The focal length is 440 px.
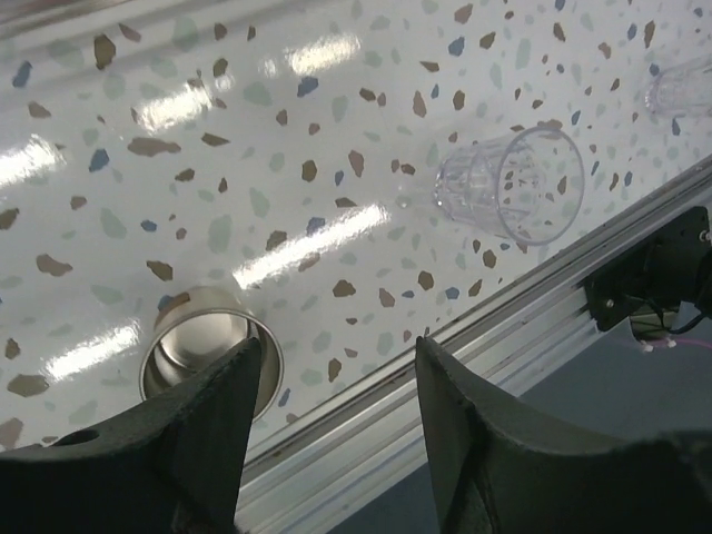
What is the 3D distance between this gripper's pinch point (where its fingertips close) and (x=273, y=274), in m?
0.19

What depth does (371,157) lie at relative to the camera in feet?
1.13

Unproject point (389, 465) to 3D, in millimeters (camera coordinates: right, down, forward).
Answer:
(25, 182, 404)

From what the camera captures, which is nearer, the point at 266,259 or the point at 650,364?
the point at 266,259

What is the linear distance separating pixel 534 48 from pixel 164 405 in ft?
1.39

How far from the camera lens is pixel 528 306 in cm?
44.0

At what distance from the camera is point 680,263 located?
0.46 metres

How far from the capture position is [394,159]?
353 mm

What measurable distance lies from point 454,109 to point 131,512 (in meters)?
0.37

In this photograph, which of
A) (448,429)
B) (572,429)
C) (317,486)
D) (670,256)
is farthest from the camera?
(670,256)

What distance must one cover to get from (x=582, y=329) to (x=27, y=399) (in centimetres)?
50.2

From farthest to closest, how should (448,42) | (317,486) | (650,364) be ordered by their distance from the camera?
(650,364) → (317,486) → (448,42)

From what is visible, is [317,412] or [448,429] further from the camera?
[317,412]

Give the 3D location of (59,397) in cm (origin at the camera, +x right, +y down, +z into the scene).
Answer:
(-20.3, 8.5, 28.7)

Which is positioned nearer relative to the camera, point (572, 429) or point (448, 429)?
point (572, 429)

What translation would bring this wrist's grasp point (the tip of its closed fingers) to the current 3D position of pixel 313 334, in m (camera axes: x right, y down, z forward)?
(-0.032, 0.027, 0.204)

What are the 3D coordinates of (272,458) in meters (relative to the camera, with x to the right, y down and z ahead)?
(-0.075, 0.155, 0.355)

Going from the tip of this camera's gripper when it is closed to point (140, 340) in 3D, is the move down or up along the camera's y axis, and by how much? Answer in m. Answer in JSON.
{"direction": "down", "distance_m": 0.025}

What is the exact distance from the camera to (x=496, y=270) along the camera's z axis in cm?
41.6

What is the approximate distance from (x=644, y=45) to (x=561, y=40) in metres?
0.12

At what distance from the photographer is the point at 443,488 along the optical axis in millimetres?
104

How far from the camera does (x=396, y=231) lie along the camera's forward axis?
36.6 cm

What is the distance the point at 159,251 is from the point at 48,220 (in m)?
0.07

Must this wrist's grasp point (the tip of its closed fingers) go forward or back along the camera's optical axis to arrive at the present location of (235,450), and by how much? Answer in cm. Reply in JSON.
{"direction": "back", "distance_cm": 3.6}

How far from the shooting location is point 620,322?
48.7cm

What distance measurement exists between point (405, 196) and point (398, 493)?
0.28 metres

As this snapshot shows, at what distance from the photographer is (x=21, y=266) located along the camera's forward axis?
0.871ft
